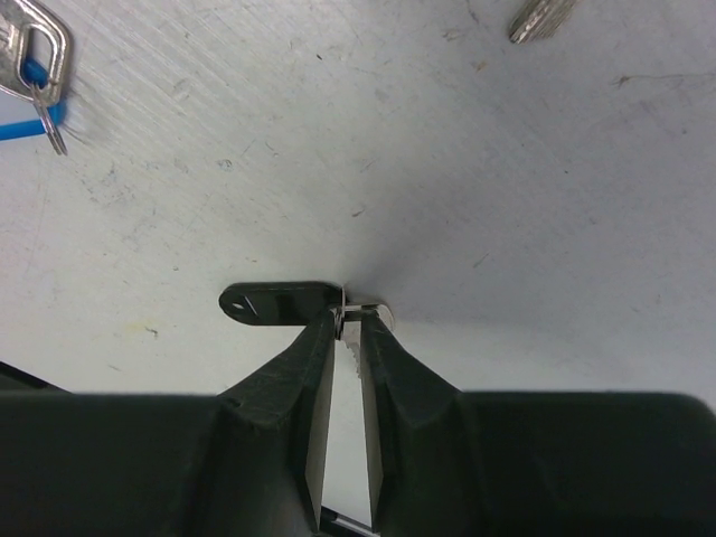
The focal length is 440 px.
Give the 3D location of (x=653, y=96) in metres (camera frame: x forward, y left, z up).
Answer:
(0.090, -0.062, 0.035)

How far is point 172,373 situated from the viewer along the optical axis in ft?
0.691

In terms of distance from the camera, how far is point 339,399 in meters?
0.205

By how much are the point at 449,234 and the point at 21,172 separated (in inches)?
5.11

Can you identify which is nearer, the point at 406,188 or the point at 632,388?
the point at 406,188

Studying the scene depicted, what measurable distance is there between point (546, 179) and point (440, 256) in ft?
0.122

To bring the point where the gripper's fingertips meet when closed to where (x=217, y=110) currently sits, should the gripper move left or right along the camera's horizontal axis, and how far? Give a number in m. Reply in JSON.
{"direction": "left", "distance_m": 0.031}

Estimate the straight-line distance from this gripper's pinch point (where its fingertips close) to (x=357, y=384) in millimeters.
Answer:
54

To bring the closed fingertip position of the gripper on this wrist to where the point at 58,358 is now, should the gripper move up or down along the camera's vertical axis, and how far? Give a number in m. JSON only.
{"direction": "down", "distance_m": 0.027}

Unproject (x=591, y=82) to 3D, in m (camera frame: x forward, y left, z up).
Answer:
(0.090, -0.049, 0.038)

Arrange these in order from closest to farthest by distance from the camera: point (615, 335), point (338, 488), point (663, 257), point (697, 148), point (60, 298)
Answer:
point (697, 148)
point (663, 257)
point (615, 335)
point (60, 298)
point (338, 488)

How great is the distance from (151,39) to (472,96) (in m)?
0.073

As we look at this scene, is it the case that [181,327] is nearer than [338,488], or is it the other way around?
[181,327]

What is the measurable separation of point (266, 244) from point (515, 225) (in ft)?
0.242

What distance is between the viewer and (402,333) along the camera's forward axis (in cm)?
16.1

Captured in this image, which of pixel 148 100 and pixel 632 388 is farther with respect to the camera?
pixel 632 388

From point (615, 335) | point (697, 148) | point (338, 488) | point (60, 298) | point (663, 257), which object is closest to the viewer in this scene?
point (697, 148)

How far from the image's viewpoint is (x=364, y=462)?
0.254m

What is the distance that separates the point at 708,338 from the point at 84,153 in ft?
0.649

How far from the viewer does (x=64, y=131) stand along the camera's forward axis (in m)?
0.119

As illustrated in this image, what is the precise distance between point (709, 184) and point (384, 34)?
3.27 inches

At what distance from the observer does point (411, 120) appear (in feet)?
0.335

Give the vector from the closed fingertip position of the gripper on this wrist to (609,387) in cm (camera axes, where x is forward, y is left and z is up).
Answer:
(1.6, -9.9, -2.7)

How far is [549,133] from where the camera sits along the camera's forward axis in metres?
0.099

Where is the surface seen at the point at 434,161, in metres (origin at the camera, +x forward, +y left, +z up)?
(0.109, -0.020, 0.026)

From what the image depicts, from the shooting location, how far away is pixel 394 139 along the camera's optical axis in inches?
4.19

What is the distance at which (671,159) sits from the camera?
99mm
